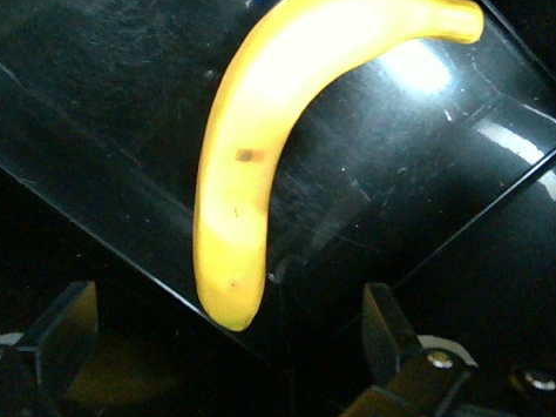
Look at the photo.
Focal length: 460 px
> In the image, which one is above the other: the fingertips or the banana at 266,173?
the banana at 266,173
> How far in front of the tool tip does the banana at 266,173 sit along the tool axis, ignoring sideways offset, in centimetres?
3.1 centimetres
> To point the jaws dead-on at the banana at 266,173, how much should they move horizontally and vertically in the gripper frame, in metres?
0.014 metres right, 0.047 metres up
